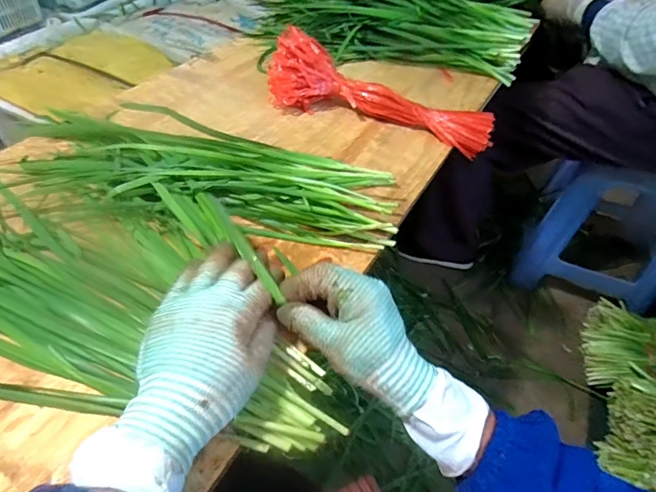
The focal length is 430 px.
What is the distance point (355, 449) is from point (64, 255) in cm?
68.0

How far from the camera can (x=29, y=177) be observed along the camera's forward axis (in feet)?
1.599

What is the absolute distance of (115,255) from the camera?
39.9cm

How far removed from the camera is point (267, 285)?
13.01 inches

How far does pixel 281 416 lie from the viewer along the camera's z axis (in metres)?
0.310

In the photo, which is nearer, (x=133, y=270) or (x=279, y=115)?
(x=133, y=270)

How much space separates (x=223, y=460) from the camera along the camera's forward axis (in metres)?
0.294

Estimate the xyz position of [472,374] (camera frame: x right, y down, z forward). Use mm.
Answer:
(359, 319, 1057)

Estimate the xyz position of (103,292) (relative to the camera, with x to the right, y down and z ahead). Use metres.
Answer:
(-0.194, 0.040, 0.369)

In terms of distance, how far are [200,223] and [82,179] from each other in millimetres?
167

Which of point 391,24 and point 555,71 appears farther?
point 555,71

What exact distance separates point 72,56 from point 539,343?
151.6cm

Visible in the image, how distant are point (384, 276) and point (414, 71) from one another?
24.61 inches

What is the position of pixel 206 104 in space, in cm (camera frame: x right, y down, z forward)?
(-17.7, -20.6, 62.1)

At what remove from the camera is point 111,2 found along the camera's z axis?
62.45 inches

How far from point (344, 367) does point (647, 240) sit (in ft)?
4.556

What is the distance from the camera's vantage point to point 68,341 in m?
0.333

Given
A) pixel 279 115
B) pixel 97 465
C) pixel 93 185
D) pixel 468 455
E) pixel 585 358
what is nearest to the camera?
pixel 97 465

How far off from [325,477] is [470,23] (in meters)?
0.868

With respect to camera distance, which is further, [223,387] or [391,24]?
[391,24]

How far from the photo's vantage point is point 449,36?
0.731 metres

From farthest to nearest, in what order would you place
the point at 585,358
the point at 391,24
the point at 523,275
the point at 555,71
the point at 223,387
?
1. the point at 523,275
2. the point at 555,71
3. the point at 585,358
4. the point at 391,24
5. the point at 223,387

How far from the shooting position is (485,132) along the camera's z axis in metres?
0.560
